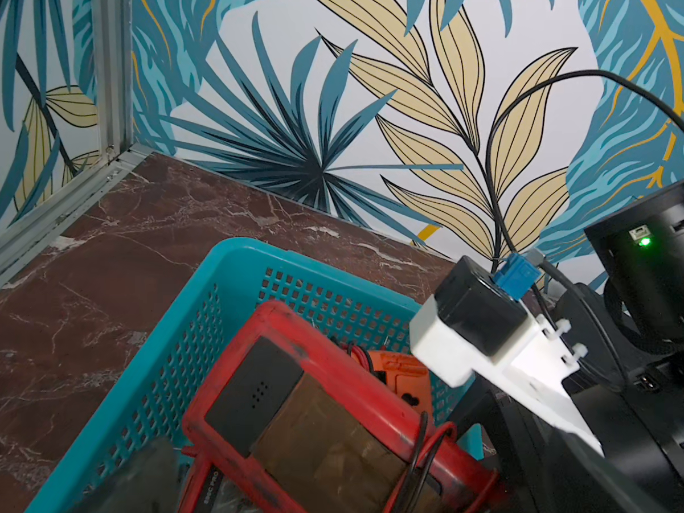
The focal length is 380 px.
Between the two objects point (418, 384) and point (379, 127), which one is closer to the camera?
point (418, 384)

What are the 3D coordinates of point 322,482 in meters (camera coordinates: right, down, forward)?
(-0.010, 0.111, 0.211)

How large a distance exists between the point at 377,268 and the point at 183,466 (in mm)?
342

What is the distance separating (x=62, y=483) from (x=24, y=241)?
32.5 centimetres

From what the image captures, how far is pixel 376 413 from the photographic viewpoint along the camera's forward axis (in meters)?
0.210

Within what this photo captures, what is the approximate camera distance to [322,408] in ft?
0.696

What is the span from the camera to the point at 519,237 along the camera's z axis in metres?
0.648

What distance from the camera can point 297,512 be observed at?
0.211 meters

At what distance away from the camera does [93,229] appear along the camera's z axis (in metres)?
0.465

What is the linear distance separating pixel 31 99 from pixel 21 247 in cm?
16.2

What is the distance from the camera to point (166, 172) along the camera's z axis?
572mm

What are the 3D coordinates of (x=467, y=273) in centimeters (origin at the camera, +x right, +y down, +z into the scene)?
(5.4, 0.7, 16.3)

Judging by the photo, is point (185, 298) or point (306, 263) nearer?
point (185, 298)

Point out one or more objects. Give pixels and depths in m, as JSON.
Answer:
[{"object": "red multimeter", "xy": [338, 426], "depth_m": 0.211}]

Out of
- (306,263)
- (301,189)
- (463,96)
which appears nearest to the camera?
(306,263)

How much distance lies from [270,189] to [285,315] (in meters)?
0.460

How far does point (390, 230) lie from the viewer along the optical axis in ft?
2.193

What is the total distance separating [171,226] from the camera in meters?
0.505
